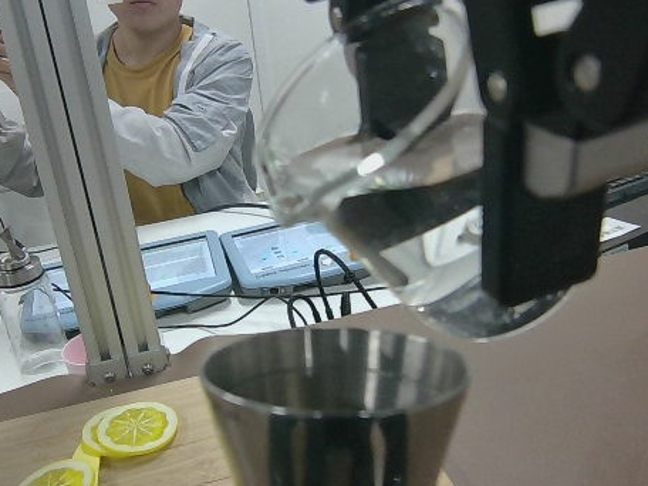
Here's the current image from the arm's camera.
I'm wondering how far the spot at (7, 373) is from the spot at (562, 189). In inches, please. Just the number.
Answer: 32.5
What's the depth to the spot at (7, 373), in inches? Just the number.
Answer: 31.4
I need to know if the spot at (12, 337) is closer than 15 inches to the camera.
Answer: no
